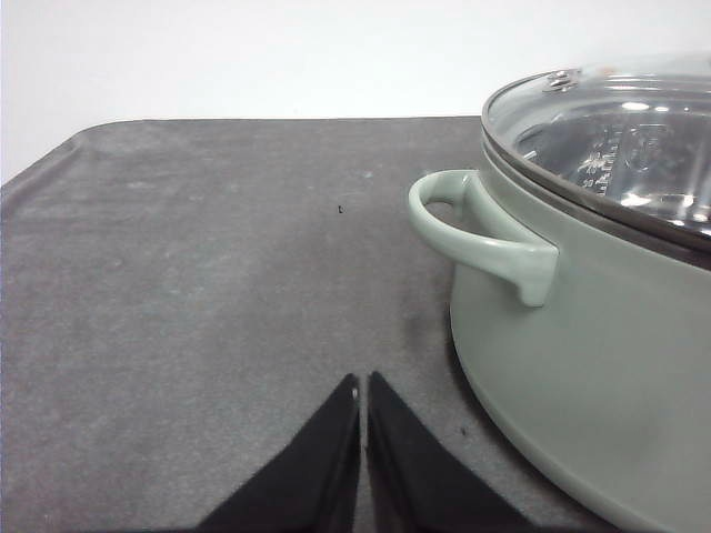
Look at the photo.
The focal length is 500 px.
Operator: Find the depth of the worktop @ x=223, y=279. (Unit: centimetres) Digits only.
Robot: 38.1
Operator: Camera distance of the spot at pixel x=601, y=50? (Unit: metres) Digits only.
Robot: 0.678
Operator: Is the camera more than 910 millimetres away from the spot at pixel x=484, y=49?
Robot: No
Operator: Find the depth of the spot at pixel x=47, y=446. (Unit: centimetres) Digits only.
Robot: 25.6
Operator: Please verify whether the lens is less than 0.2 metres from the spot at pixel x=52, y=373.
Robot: No
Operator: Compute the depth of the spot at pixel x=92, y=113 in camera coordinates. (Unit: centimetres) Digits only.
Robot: 71.2
